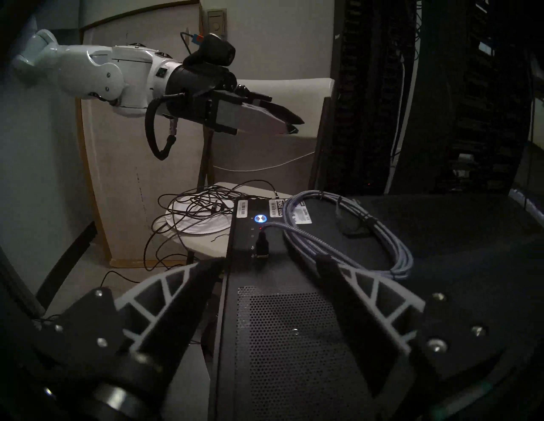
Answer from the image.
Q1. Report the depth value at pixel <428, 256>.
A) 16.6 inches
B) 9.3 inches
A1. B)

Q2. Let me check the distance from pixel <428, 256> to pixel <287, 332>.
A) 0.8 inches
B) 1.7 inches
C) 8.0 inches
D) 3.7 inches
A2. C)

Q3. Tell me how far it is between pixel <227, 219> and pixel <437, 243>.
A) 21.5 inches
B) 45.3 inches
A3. A)

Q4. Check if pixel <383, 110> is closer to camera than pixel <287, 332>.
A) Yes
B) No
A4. B)

